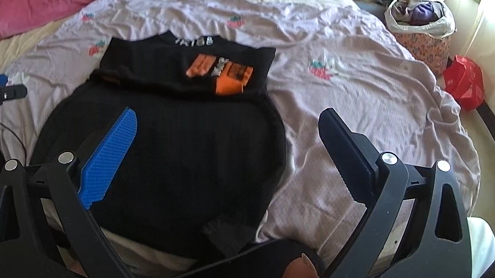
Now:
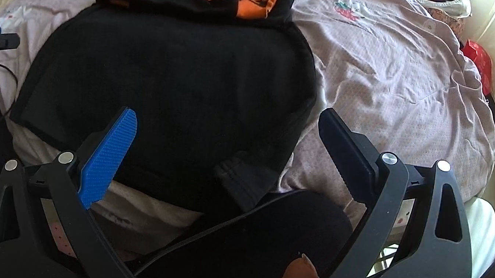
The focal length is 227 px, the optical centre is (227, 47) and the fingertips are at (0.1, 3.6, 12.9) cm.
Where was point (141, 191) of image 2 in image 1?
[145, 244]
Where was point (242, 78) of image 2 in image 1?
[221, 153]
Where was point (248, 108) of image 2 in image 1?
[227, 178]
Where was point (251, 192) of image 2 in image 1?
[232, 244]
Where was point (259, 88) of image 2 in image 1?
[236, 160]
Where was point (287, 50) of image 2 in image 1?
[261, 123]
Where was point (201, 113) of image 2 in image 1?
[188, 184]
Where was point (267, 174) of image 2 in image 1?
[244, 230]
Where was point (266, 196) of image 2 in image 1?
[246, 246]
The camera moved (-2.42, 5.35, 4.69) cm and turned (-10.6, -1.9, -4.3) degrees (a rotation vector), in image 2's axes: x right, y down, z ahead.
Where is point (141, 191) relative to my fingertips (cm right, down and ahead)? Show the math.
In image 1: (145, 244)
Lens distortion: too large to triangulate
Estimated depth ≈ 19.4 cm
Right of the camera ≈ -9.1 cm
Down from the camera ≈ 15.4 cm
Offset = (right, down, depth) - fingertips = (-9.1, 15.4, 19.4) - (0.1, 3.6, 12.9) = (-9.2, 11.8, 6.5) cm
Is that point where the fingertips would close? no
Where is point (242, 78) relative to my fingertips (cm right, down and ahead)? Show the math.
In image 1: (221, 153)
Lens distortion: too large to triangulate
Estimated depth ≈ 26.4 cm
Right of the camera = (x - centre x) · depth / focal length = (242 - 227) · 26.4 / 227 = 1.7 cm
Down from the camera = (y - centre y) · depth / focal length = (78 - 47) · 26.4 / 227 = 3.6 cm
Offset = (right, down, depth) - fingertips = (1.7, 3.6, 26.4) - (0.1, 3.6, 12.9) = (1.6, 0.0, 13.5) cm
Is that point where the fingertips would close? no
